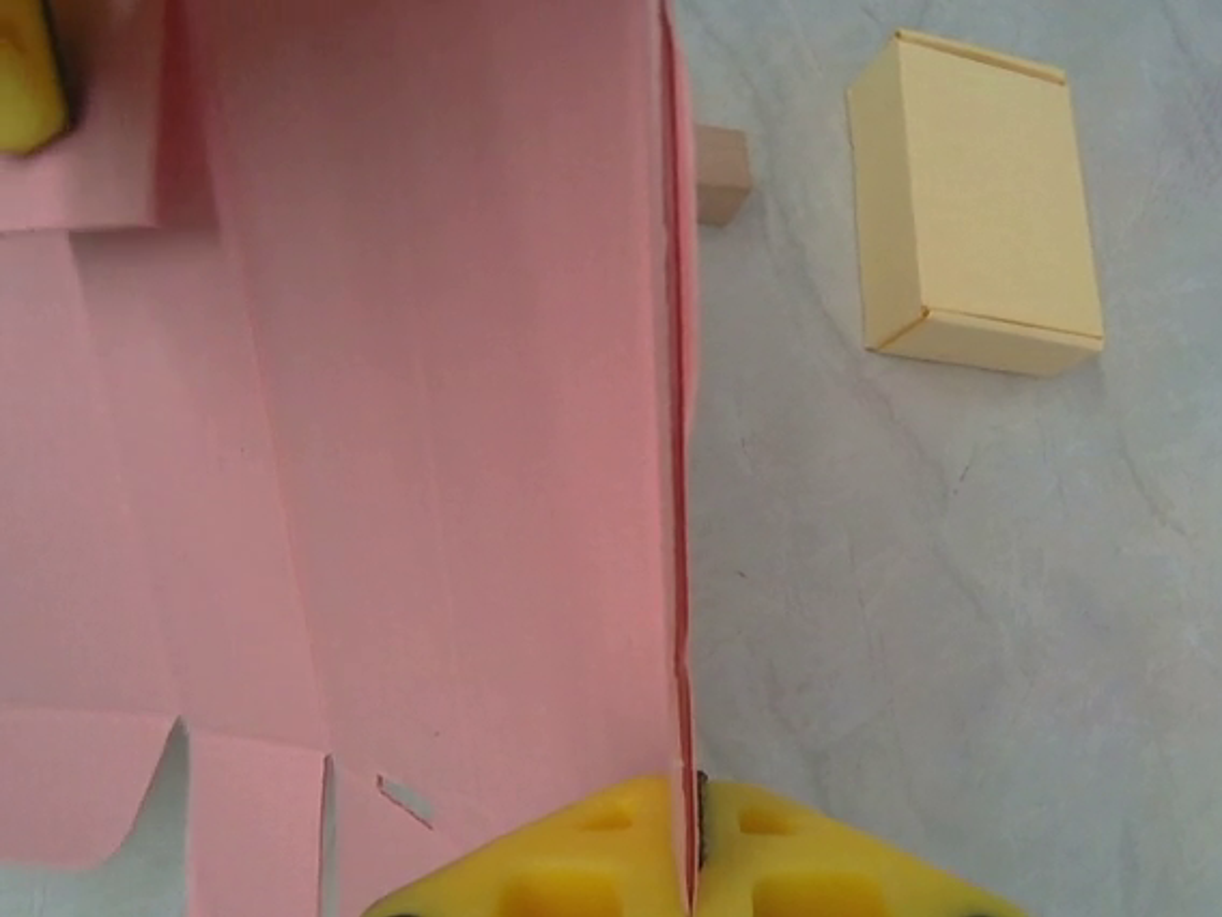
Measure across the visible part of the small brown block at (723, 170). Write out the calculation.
Actual span: about 3.9 cm
Opposite edges: (723, 127), (725, 222)
Apparent span = sqrt((725 - 723)^2 + (222 - 127)^2) = 95 px
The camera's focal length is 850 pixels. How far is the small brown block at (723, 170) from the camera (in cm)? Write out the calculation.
Distance from the camera = focal length * actual span / apparent span = 850 * 3.9 / 95 = 34.9 cm
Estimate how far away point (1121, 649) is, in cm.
41.4
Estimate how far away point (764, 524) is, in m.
0.366
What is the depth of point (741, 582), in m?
0.355
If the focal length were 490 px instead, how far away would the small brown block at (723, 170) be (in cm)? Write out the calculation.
Distance from the camera = focal length * actual span / apparent span = 490 * 3.9 / 95 = 20.1 cm
